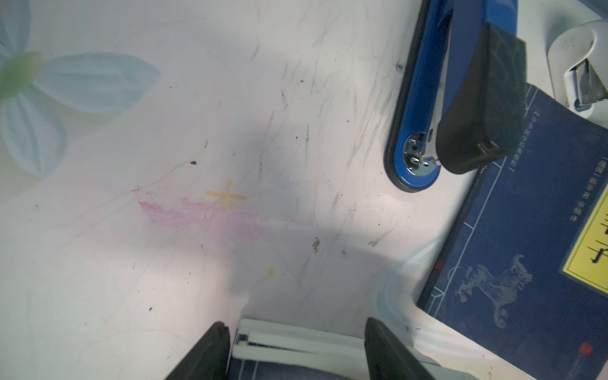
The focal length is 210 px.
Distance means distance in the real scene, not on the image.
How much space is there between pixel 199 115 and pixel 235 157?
3.2cm

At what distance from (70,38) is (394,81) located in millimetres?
201

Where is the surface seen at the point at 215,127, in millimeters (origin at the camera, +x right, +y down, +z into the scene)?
(-51, -44, 133)

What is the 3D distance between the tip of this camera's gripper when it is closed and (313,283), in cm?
4.9

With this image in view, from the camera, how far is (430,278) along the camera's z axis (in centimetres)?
15.6

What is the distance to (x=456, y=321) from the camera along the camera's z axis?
0.15 m

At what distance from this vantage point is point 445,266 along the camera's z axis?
154 mm

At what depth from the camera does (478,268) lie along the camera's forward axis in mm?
157

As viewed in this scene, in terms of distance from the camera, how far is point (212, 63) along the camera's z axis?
5.24 inches

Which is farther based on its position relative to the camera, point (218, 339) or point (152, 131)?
point (152, 131)

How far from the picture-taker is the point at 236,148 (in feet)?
0.44

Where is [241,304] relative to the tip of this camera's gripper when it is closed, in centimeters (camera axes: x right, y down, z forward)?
(-3.5, 1.0, 3.9)

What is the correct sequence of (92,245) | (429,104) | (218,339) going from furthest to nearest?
(429,104)
(92,245)
(218,339)

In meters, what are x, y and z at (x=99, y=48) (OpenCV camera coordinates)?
(-0.114, -0.083, 0.123)

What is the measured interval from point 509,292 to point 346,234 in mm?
133

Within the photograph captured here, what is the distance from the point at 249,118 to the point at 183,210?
6.8cm

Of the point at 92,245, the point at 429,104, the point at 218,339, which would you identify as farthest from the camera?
the point at 429,104

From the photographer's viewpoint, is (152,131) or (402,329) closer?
(152,131)

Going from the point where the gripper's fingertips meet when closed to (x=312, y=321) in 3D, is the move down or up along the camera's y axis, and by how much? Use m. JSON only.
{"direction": "down", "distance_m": 0.024}

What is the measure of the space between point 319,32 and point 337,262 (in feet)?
0.48

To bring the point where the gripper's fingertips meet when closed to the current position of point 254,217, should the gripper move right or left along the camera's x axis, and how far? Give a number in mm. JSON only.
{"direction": "left", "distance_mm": 27}

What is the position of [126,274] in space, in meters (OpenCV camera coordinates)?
(-0.099, 0.039, 0.124)

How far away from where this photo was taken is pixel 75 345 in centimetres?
11.9

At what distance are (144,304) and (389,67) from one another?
21.7 cm

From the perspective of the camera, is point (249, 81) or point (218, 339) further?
point (249, 81)

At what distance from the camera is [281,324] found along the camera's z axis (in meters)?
0.14

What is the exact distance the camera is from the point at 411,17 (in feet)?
0.51
